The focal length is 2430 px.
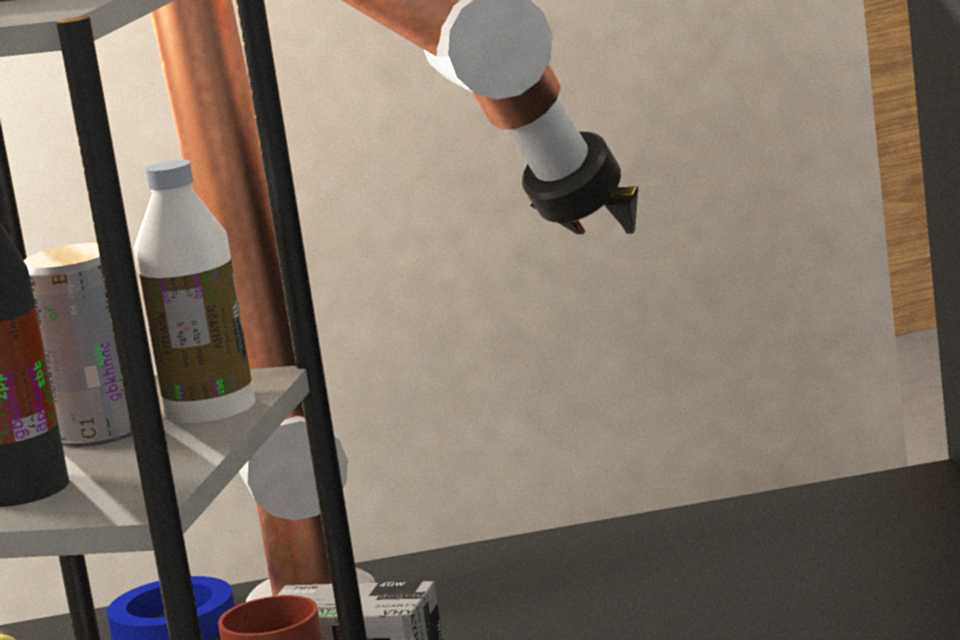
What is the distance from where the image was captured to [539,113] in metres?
1.935

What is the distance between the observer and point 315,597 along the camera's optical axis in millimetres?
1931

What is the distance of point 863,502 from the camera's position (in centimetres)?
217.4

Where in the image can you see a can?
(79, 345)

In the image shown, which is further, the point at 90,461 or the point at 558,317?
the point at 558,317

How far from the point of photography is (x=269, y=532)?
79.63 inches

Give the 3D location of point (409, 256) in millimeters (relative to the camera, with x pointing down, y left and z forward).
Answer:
(-62, 69, 2377)

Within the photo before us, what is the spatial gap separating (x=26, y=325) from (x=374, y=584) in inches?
21.60

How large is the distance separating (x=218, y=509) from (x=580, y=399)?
1.239ft

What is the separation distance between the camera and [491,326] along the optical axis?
2405mm

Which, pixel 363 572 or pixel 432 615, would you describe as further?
pixel 363 572

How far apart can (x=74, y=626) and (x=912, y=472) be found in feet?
2.718

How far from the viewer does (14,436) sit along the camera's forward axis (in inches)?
58.05

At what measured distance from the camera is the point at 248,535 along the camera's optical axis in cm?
242.7

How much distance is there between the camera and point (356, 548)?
2.445m

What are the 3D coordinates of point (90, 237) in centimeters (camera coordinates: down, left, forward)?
(-7.9, 37.4, 233.2)

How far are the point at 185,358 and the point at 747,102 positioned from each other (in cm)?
94.5

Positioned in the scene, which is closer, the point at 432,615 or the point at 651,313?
the point at 432,615
